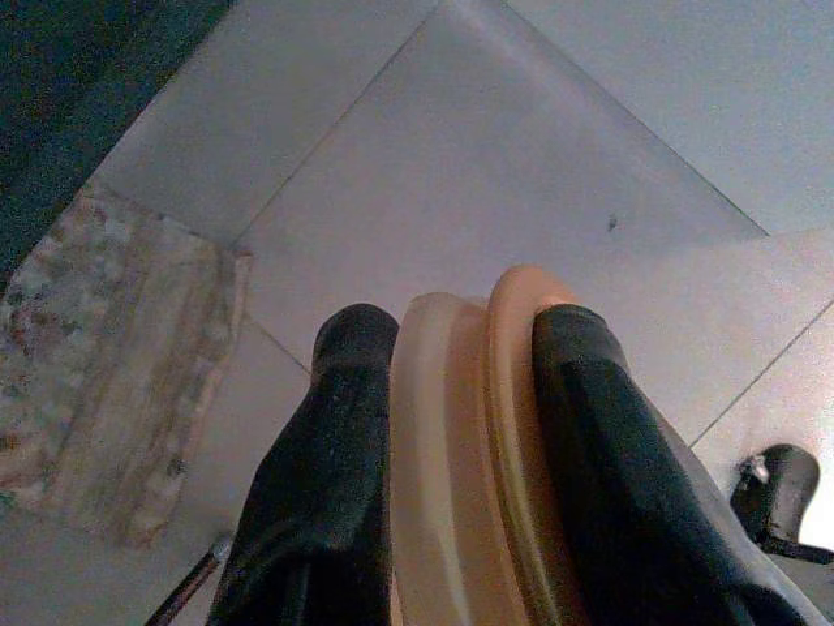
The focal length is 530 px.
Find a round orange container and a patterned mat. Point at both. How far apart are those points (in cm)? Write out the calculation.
Round orange container: pixel (456, 458), depth ≈ 7.1 cm
Patterned mat: pixel (116, 367), depth ≈ 62.1 cm
Offset in the image plane ≈ 36.5 cm
Depth offset = 62.1 - 7.1 = 55.0 cm
Total distance = √(offset in the image plane² + depth offset²) = √(36.5² + 55.0²) = 66.0 cm
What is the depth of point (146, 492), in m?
0.630
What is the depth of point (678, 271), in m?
0.603
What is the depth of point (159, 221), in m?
0.622
